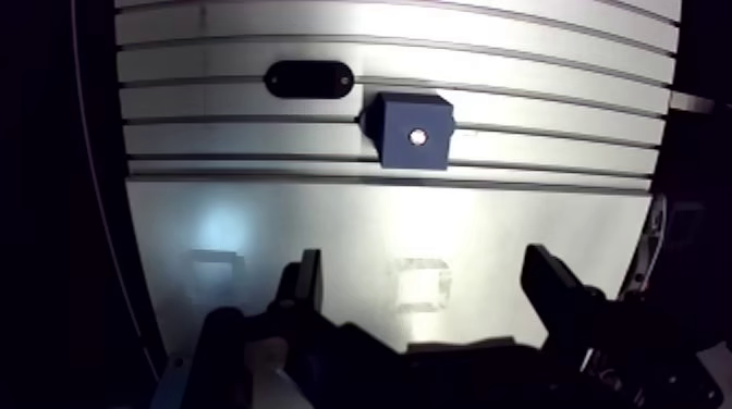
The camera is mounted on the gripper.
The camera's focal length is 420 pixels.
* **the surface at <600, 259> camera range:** 23.3 inches
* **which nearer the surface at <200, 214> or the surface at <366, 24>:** The surface at <366, 24>
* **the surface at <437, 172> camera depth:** 21.1 inches
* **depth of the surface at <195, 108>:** 19.2 inches
